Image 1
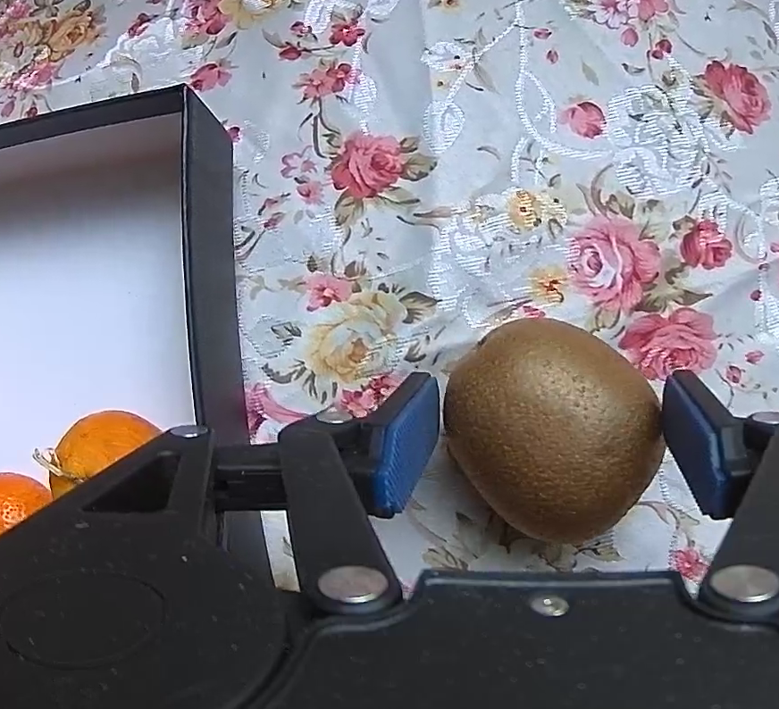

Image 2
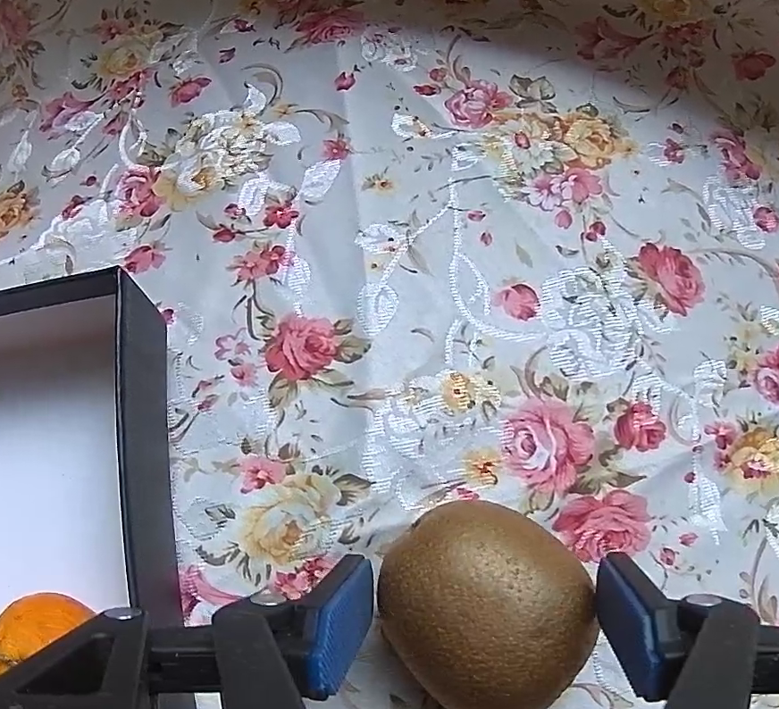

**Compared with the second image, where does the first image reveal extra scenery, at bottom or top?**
Bottom.

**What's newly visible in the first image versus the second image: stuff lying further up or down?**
Down.

